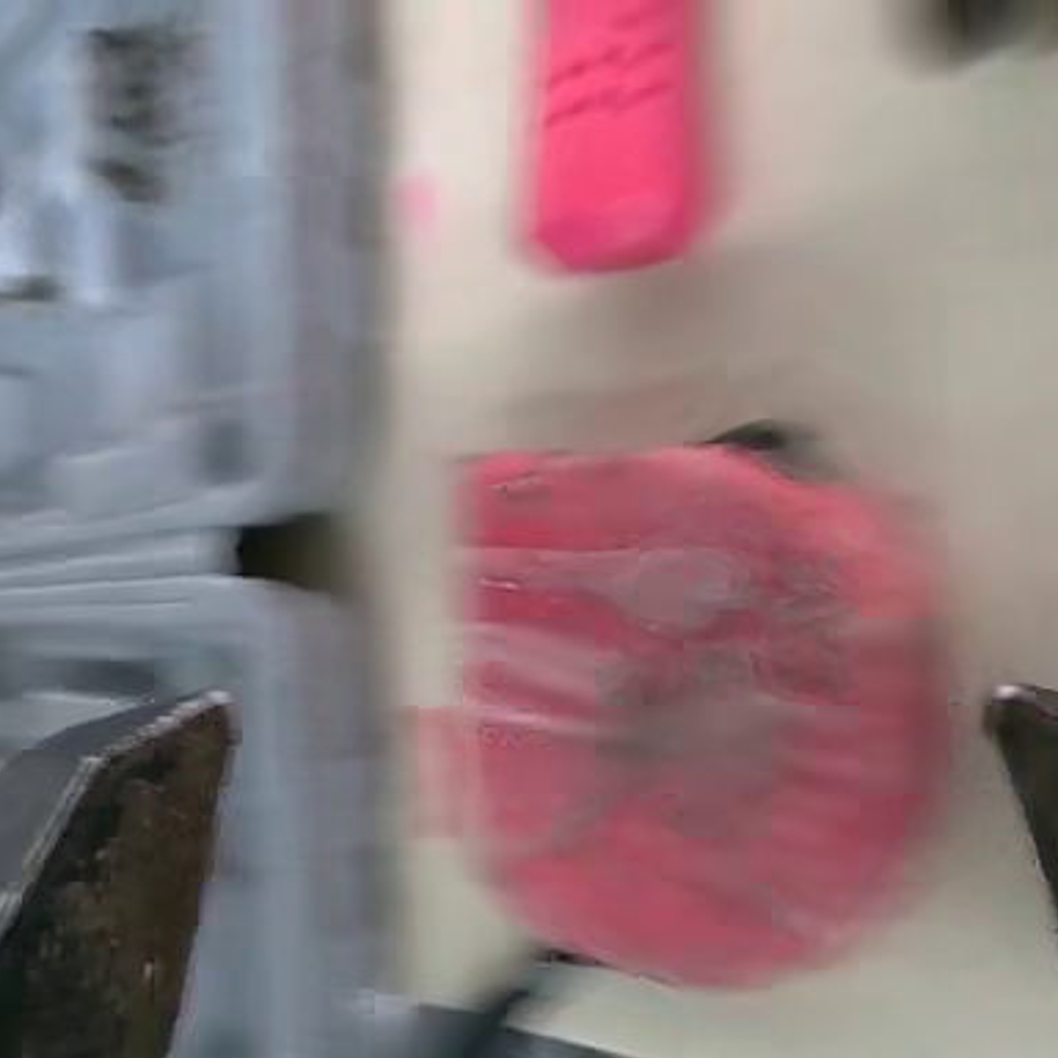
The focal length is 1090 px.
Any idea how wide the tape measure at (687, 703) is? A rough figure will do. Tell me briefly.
For the tape measure at (687, 703), the width is 0.05 m.
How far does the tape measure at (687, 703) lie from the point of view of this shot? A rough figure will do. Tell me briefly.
From the lens, the tape measure at (687, 703) is about 0.10 m away.
